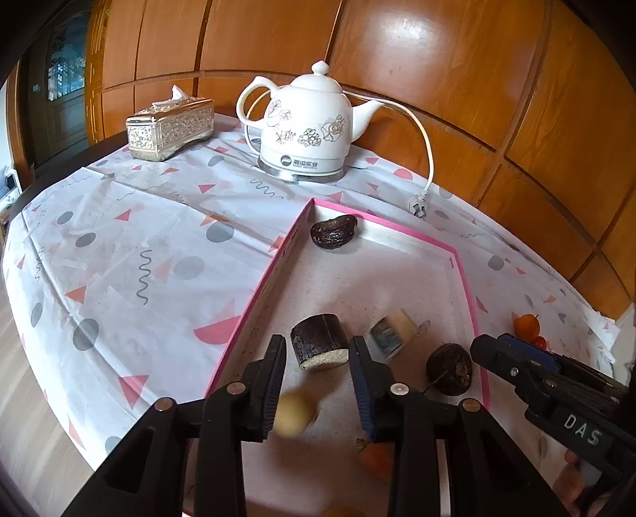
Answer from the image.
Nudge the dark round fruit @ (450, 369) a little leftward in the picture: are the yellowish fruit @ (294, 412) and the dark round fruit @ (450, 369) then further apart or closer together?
closer together
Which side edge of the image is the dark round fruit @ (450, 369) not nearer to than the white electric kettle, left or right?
left
